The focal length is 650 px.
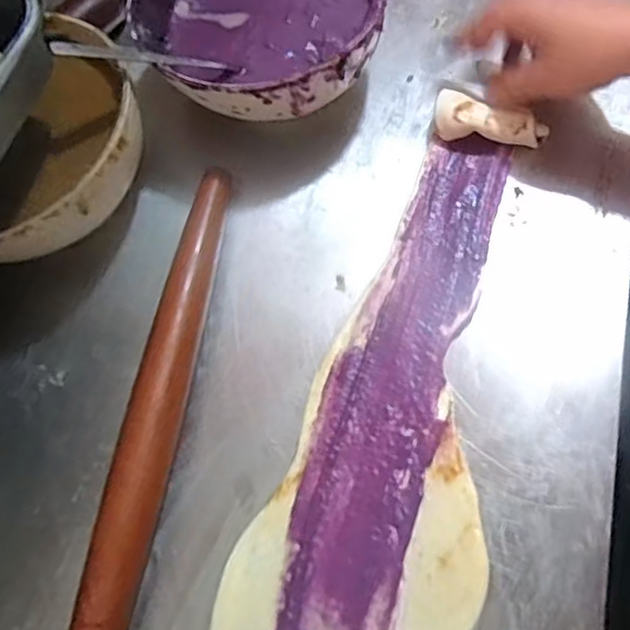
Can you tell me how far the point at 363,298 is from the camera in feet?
1.397

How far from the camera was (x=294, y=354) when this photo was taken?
16.84 inches

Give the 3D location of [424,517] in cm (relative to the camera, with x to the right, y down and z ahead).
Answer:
(6.3, 11.1, 37.5)

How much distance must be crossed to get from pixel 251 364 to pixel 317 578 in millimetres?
129

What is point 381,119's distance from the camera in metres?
0.484

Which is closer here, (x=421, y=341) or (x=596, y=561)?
(x=596, y=561)

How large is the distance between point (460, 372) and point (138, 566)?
20.7 cm

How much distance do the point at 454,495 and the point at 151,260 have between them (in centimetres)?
25.8

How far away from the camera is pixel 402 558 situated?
1.219 ft

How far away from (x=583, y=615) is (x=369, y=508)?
125mm

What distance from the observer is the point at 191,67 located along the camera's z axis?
0.433 metres

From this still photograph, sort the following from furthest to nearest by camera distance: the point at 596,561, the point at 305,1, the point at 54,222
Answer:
1. the point at 305,1
2. the point at 54,222
3. the point at 596,561

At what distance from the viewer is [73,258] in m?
0.478

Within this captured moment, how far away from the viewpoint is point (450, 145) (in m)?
0.449

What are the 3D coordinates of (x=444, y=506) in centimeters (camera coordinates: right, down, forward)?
(7.5, 10.6, 37.5)

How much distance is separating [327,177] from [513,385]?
0.657ft

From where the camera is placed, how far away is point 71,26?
0.458m

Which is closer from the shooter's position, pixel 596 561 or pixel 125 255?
pixel 596 561

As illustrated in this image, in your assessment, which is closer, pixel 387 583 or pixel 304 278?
pixel 387 583

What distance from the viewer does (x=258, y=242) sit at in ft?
1.507

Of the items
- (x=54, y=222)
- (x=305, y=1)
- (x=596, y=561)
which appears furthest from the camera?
(x=305, y=1)

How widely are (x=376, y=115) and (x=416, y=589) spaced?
0.324 m

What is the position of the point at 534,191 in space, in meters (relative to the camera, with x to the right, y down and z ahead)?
(0.156, -0.087, 0.436)
